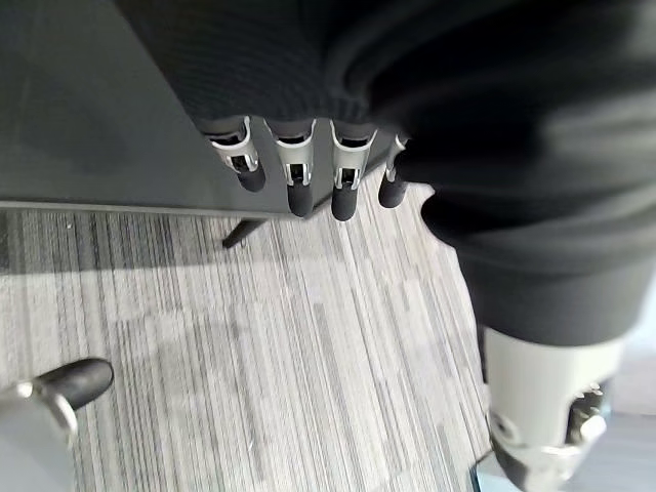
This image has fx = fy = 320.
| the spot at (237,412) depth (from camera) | 60.5 cm |
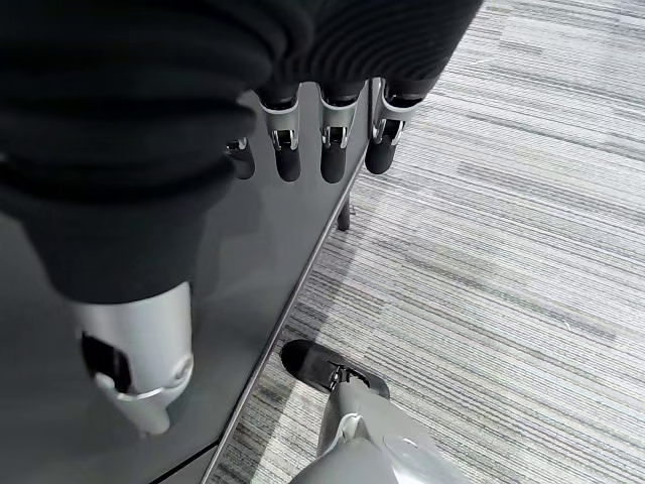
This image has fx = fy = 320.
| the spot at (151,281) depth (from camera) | 6.5 cm |
